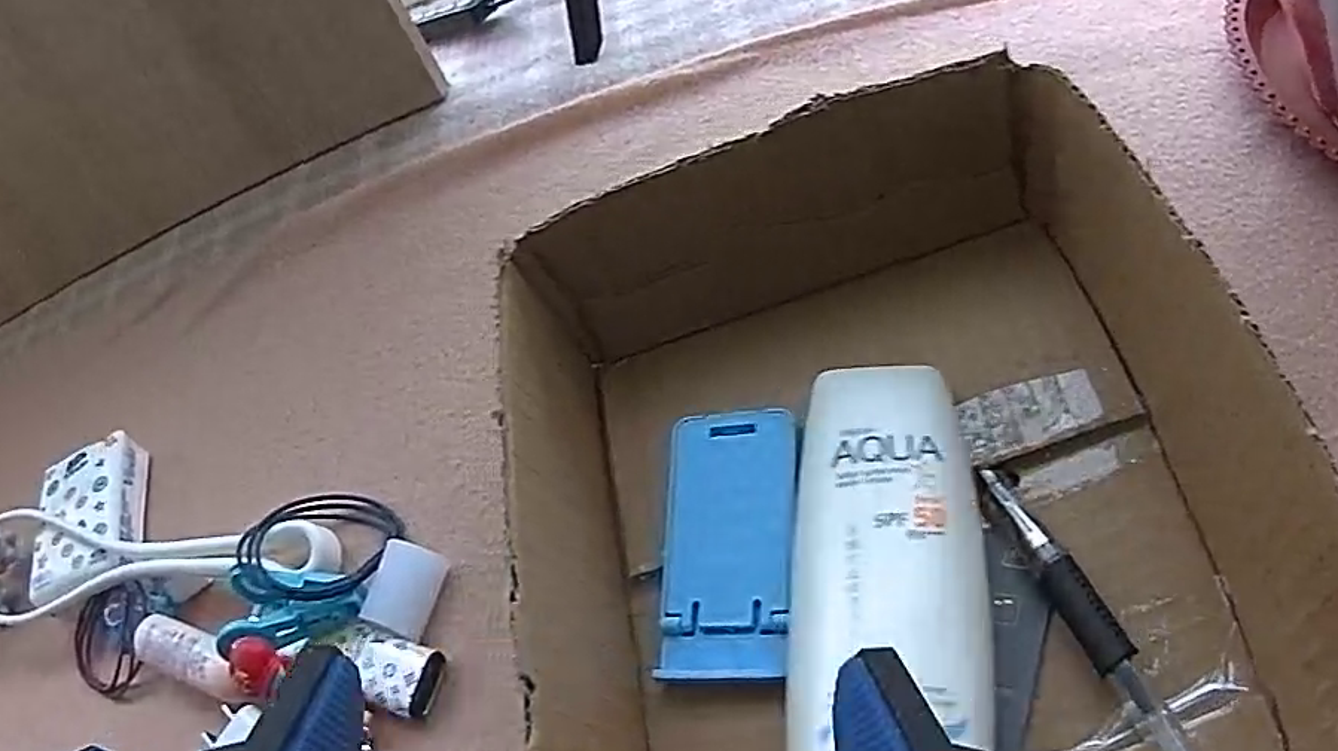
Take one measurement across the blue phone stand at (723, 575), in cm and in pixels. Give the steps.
True span ≈ 7.6 cm
Endpoints: (717, 683), (733, 411)
Apparent span = √((733 - 717)² + (683 - 411)²) = 272 px
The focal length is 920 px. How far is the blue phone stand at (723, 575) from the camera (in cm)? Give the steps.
Depth = focal length · true span / apparent span = 920 · 7.6 / 272 = 25.7 cm
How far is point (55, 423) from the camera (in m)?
0.453
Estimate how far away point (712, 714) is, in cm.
22.9
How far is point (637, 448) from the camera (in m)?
0.280
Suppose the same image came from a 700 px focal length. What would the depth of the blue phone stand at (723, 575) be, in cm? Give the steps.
Depth = focal length · true span / apparent span = 700 · 7.6 / 272 = 19.6 cm
